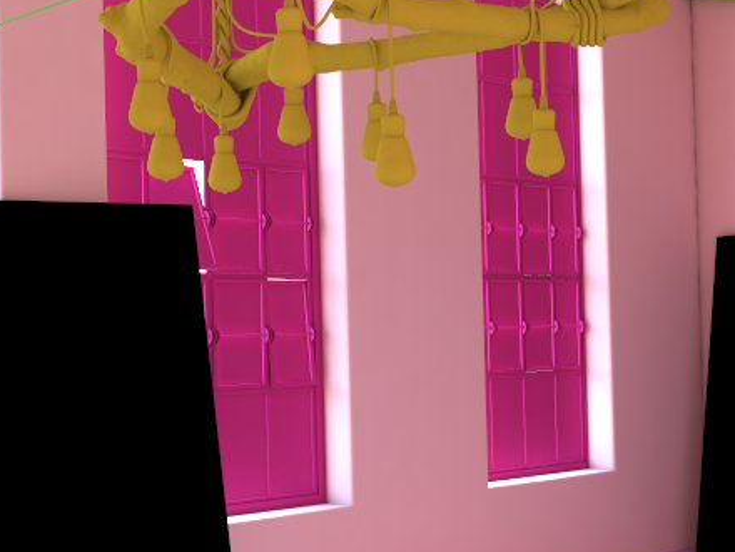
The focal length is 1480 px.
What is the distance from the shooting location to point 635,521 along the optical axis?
9.46 metres

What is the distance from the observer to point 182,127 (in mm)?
7287

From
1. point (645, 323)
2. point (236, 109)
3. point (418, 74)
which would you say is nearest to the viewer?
point (236, 109)

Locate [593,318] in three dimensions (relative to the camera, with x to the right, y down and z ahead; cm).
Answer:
(144, 27, 947)

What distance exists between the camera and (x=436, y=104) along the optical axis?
8.30 m

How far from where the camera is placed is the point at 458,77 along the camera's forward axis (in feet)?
27.7

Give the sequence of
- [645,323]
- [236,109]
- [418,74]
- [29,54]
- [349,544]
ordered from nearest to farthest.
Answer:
[236,109]
[29,54]
[349,544]
[418,74]
[645,323]

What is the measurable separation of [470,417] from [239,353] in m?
1.58

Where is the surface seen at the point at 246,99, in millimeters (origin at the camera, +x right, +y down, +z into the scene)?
(-392, -568, 4795)

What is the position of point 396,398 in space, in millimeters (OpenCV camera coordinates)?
(156, 661, 7951)

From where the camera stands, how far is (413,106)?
26.8 feet

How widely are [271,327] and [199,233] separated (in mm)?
666

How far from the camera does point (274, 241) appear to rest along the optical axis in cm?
767

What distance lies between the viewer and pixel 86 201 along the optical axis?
6592 mm

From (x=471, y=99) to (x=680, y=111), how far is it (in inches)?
84.9

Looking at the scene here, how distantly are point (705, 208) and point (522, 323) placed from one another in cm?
186

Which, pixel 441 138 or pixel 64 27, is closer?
pixel 64 27

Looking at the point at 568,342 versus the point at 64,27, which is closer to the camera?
the point at 64,27

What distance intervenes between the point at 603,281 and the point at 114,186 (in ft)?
12.0

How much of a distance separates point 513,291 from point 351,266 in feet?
5.31

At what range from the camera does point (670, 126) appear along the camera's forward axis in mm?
9959

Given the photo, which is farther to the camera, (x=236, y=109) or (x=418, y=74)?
(x=418, y=74)

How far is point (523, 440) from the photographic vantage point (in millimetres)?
9050
